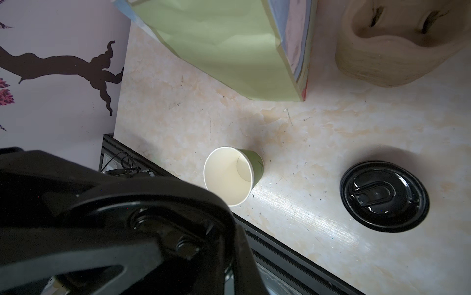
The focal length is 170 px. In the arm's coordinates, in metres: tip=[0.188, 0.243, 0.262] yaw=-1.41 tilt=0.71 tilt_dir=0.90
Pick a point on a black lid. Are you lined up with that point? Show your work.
Black lid: pixel (385, 198)
Going straight down, the gripper lands at: (293, 172)
Offset right in the picture: about 0.126 m
Offset up in the picture: about -0.023 m
Picture right, in the arm's axes = (cos(yaw), sin(yaw)) = (cos(-1.41), sin(-1.41)) = (0.160, -0.987)
Picture up, in the arm's axes = (-sin(yaw), cos(yaw)) = (0.987, 0.160)
Move = offset right * picture right + offset up * picture up = 0.126 * (0.160, -0.987) + (-0.023) * (0.987, 0.160) = (-0.003, -0.128) m
New position = tip + move = (0.188, 0.243) + (-0.003, -0.128) = (0.185, 0.115) m
Length of the move = sqrt((-0.003)^2 + (-0.128)^2) = 0.128 m
Lined up (within 0.02 m)? 0.128 >= 0.02, so no
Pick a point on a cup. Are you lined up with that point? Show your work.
Cup: pixel (233, 171)
Going straight down, the gripper lands at: (293, 172)
Offset right in the picture: about -0.120 m
Offset up in the picture: about -0.003 m
Picture right, in the arm's axes = (cos(yaw), sin(yaw)) = (cos(-1.41), sin(-1.41)) = (0.160, -0.987)
Picture up, in the arm's axes = (-sin(yaw), cos(yaw)) = (0.987, 0.160)
Move = offset right * picture right + offset up * picture up = -0.120 * (0.160, -0.987) + (-0.003) * (0.987, 0.160) = (-0.022, 0.118) m
New position = tip + move = (0.188, 0.243) + (-0.022, 0.118) = (0.166, 0.361) m
Length of the move = sqrt((-0.022)^2 + 0.118^2) = 0.120 m
Lined up (within 0.02 m)? 0.120 >= 0.02, so no
